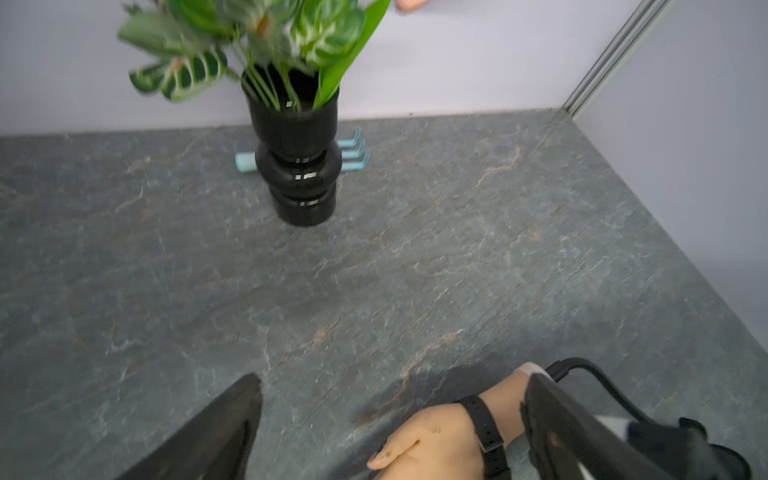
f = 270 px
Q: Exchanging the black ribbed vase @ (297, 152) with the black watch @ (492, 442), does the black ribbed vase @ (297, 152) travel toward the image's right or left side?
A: right
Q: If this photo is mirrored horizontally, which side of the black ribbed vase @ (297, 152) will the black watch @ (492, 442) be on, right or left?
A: left
